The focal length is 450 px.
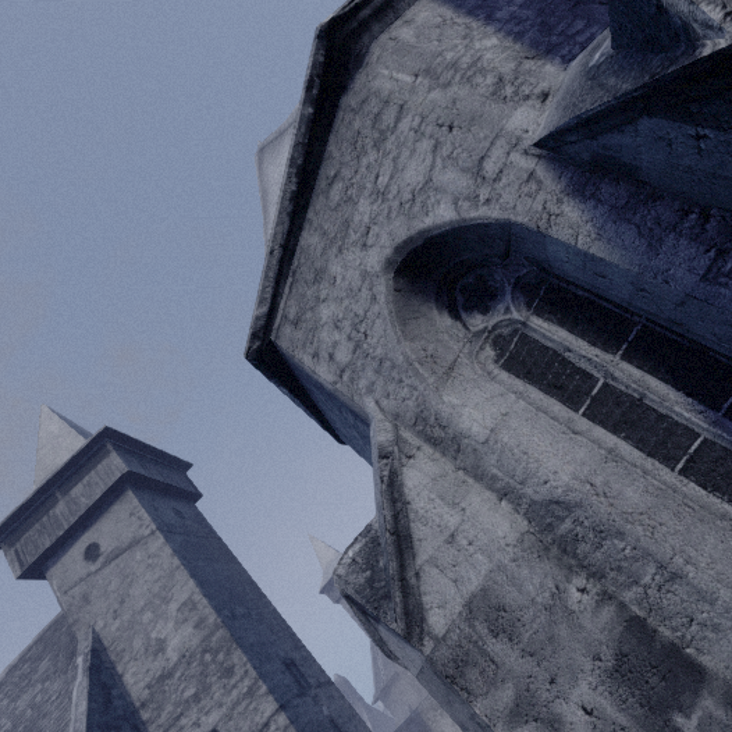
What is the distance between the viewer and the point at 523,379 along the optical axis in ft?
11.0

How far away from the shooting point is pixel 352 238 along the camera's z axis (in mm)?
3644

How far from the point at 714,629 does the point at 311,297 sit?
357cm

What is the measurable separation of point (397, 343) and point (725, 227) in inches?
81.8

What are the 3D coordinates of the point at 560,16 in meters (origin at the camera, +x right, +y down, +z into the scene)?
(1.33, -2.40, 3.02)

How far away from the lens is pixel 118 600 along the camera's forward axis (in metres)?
11.4

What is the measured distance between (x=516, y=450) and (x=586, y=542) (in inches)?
27.5

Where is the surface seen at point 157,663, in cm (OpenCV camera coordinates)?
(-486, 695, 1053)

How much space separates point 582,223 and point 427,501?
2066 mm

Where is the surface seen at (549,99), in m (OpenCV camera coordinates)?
(1.13, -1.65, 2.73)

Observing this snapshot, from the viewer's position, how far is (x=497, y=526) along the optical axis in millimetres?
3067

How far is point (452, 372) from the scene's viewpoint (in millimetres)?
3466

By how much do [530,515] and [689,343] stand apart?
4.89ft

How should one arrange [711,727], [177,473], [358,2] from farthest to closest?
[177,473]
[358,2]
[711,727]

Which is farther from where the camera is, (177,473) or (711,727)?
(177,473)

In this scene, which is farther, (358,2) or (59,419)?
(59,419)

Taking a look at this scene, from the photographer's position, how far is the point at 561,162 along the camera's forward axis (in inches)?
103

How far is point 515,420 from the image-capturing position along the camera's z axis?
124 inches

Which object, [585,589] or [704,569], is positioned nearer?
[704,569]

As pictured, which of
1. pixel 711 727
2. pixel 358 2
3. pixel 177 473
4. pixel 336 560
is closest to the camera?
pixel 711 727

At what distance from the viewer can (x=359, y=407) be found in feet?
12.7

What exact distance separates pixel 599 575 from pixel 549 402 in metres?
1.15

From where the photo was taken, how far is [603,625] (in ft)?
8.80
